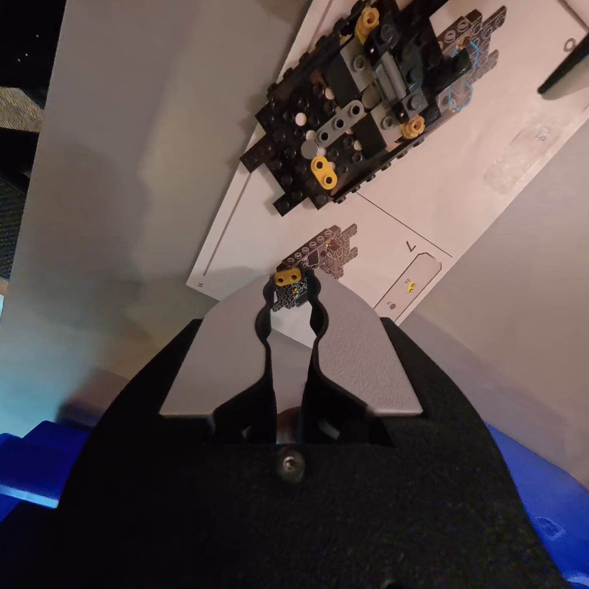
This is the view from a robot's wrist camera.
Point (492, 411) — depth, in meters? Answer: Roughly 0.193 metres.
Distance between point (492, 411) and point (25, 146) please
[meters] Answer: Roughly 0.518 metres.
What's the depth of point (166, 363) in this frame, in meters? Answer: Roughly 0.077 metres.
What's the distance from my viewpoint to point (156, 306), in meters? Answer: Roughly 0.161 metres.
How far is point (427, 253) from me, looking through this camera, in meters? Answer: Roughly 0.142 metres.
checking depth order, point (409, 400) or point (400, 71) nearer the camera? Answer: Point (409, 400).
